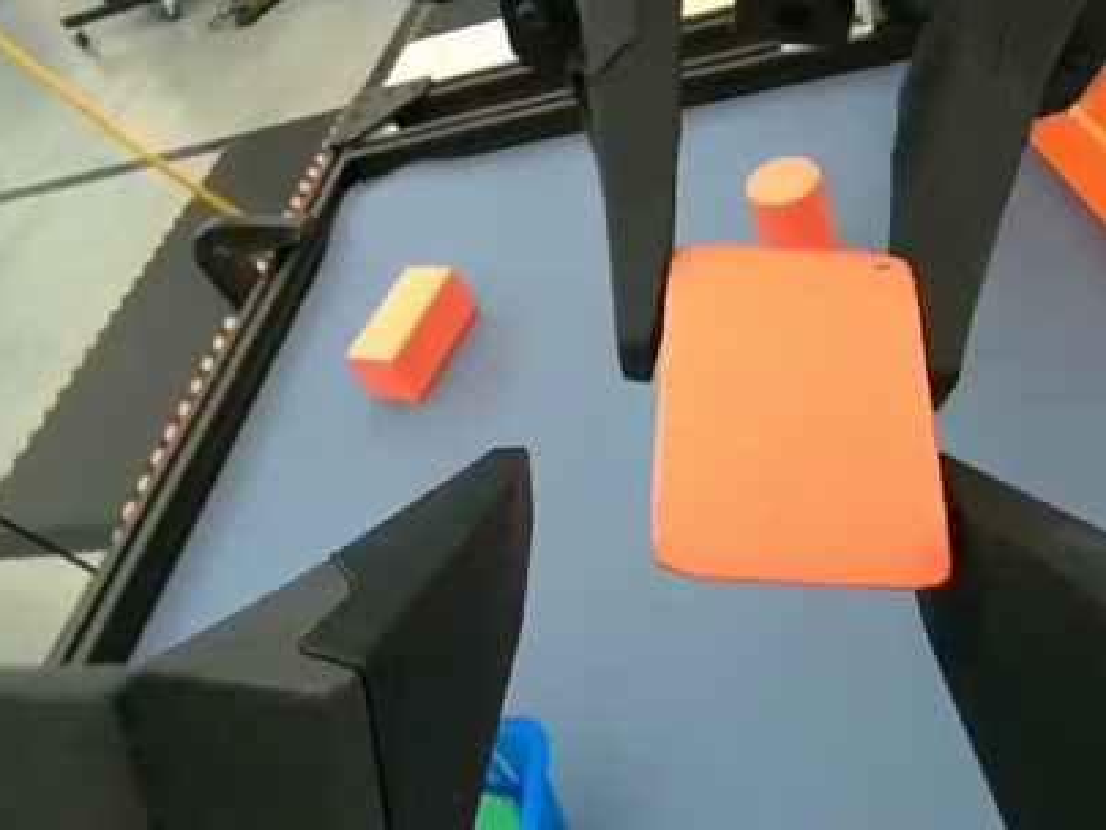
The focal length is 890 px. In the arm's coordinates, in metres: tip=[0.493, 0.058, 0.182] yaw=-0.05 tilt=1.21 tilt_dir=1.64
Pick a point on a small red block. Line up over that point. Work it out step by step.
Small red block: pixel (400, 350)
Where the gripper would land: (717, 501)
Error right in the image ≈ -0.168 m
Error up in the image ≈ 0.228 m
Image right, in the arm's axes = (cos(yaw), sin(yaw)) = (cos(-0.05), sin(-0.05)) = (0.999, -0.050)
Image up, in the arm's axes = (-sin(yaw), cos(yaw)) = (0.050, 0.999)
Move = error right × image right + error up × image up = -0.168 × (0.999, -0.050) + 0.228 × (0.050, 0.999) = (-0.156, 0.236) m
Goal = tip + move = (0.493, 0.058) + (-0.156, 0.236) = (0.337, 0.294) m
Length of the move = √((-0.156)² + 0.236²) = 0.283 m
Lined up to begin with (within 0.02 m)? 0.283 ≥ 0.02, so no
